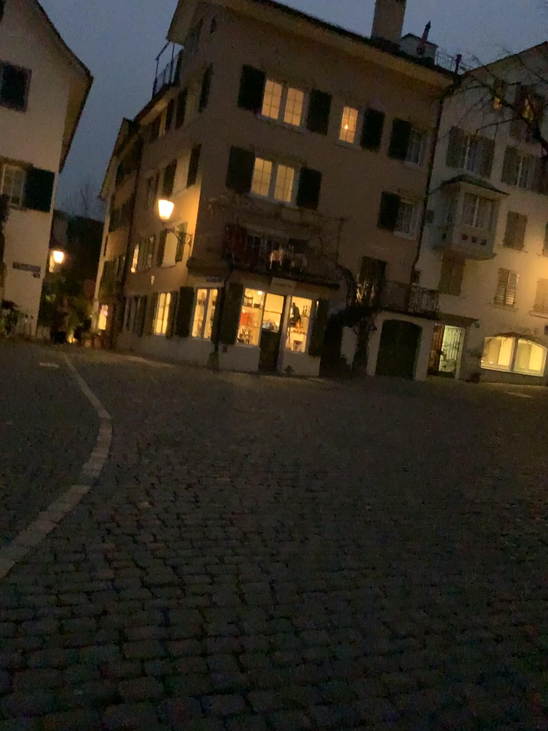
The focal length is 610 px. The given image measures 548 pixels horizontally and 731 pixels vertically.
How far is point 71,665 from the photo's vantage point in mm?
2188

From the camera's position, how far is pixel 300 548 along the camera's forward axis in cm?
369

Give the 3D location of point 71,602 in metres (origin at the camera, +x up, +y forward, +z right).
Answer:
(-1.07, 2.66, -0.88)

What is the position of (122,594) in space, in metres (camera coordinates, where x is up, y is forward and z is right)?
(-1.08, 2.79, -0.69)

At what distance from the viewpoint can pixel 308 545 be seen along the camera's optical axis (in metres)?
3.76

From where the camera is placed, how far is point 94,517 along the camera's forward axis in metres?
3.75

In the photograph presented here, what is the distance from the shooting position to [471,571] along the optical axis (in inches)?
144

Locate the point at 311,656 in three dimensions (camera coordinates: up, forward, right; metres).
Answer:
(-1.21, 2.46, 0.15)

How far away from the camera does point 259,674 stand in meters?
2.29

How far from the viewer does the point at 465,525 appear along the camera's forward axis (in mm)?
4594

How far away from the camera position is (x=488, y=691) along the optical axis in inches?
92.8

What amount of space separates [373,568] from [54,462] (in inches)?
103

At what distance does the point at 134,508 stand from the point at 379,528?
66.9 inches

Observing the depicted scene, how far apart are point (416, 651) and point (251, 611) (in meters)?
0.74

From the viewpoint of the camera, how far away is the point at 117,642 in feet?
7.80
